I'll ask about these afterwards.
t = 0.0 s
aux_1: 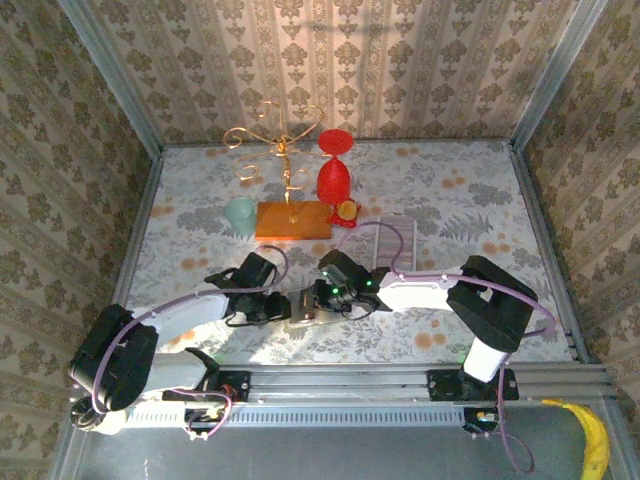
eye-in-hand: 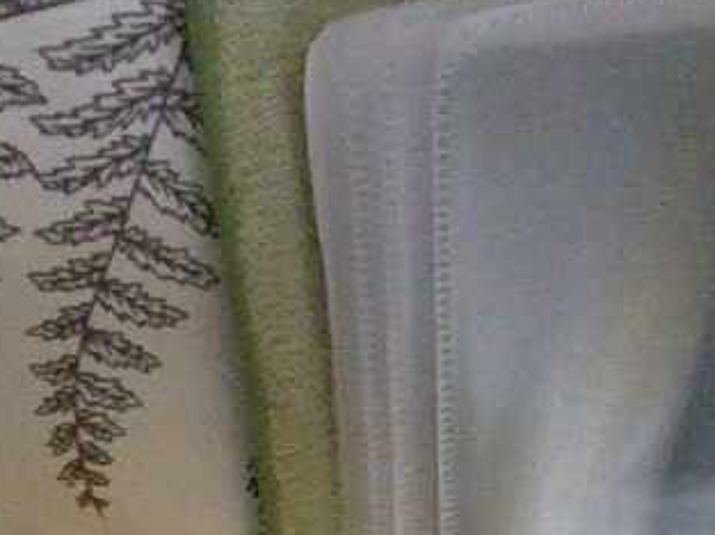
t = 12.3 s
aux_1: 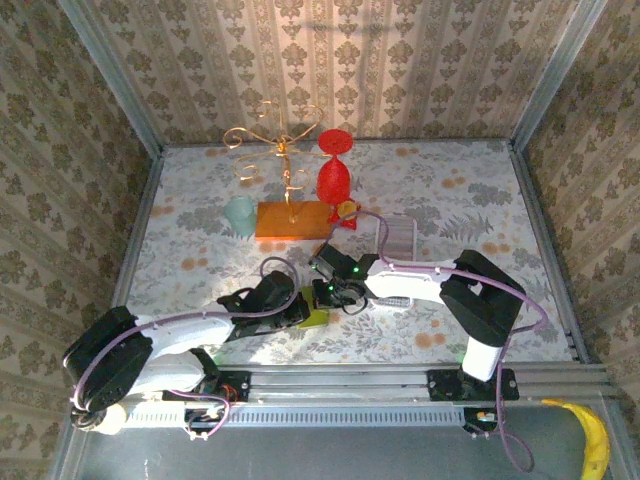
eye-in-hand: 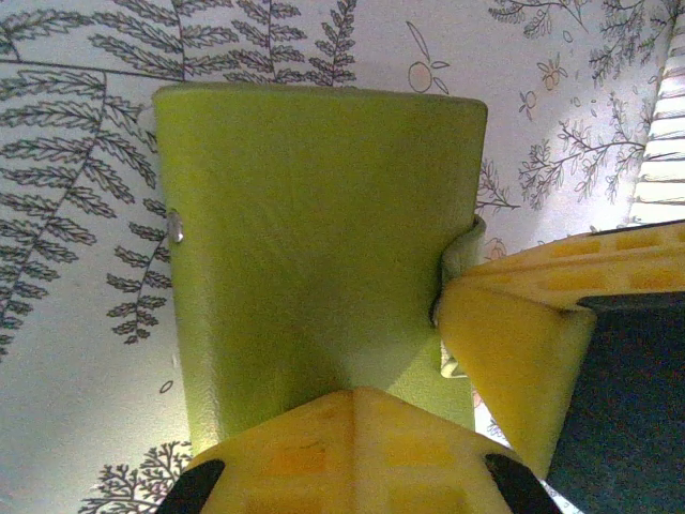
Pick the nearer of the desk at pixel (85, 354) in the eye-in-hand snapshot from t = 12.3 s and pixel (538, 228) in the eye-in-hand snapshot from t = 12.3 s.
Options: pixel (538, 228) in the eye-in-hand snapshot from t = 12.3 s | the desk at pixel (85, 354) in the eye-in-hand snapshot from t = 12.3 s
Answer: the desk at pixel (85, 354) in the eye-in-hand snapshot from t = 12.3 s
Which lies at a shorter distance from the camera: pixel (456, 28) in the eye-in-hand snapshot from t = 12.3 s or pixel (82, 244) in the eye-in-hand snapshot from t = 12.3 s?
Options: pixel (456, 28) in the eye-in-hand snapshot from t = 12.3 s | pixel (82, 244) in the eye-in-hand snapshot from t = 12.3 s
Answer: pixel (82, 244) in the eye-in-hand snapshot from t = 12.3 s
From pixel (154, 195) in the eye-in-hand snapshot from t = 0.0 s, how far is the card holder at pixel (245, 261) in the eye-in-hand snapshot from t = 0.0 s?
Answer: 1.0 cm
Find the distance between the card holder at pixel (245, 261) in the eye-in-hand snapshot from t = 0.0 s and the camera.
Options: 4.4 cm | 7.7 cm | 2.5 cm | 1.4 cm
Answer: 7.7 cm
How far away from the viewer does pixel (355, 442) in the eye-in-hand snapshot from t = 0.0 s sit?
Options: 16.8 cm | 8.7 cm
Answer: 8.7 cm
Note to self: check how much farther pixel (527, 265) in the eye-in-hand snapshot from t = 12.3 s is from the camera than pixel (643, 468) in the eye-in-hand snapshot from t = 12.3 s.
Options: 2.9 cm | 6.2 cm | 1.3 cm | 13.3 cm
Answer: 2.9 cm
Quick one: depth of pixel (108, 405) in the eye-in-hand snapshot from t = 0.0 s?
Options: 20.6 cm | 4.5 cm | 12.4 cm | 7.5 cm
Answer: 7.5 cm
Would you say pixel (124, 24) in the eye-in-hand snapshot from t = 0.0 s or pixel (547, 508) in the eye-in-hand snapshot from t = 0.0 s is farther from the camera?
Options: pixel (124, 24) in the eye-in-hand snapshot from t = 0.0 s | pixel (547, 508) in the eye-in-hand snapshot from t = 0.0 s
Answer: pixel (547, 508) in the eye-in-hand snapshot from t = 0.0 s
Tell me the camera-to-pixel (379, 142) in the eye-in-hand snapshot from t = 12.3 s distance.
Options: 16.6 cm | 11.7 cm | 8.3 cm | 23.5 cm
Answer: 8.3 cm
